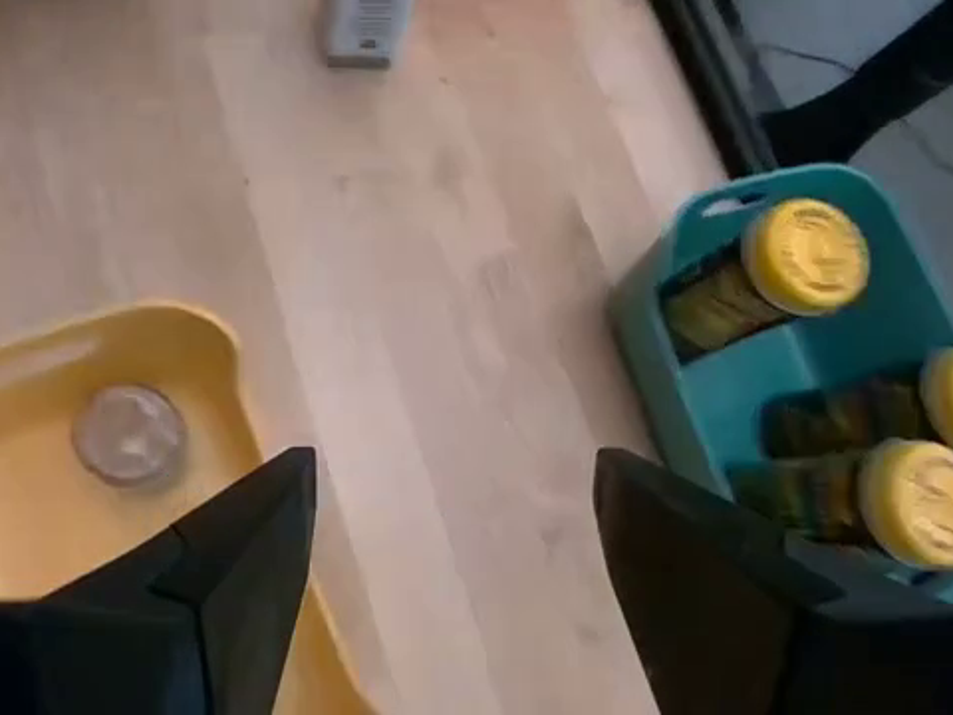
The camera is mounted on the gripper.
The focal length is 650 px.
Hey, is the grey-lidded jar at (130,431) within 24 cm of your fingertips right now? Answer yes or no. yes
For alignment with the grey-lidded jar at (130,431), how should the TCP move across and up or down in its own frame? 10.9 cm to the left, 5.2 cm down
